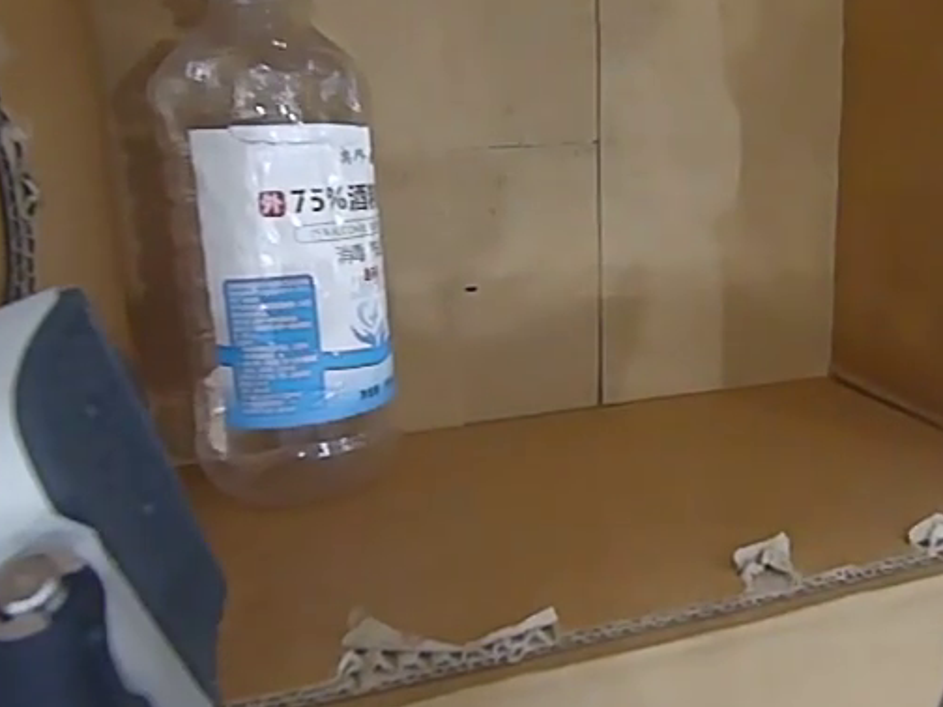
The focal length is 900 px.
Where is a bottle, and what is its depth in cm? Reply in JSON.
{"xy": [264, 111], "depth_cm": 25.7}
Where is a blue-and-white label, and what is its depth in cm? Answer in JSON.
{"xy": [289, 193], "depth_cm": 26.1}
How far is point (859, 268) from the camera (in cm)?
39.0
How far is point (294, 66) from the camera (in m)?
0.262
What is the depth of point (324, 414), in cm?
27.7
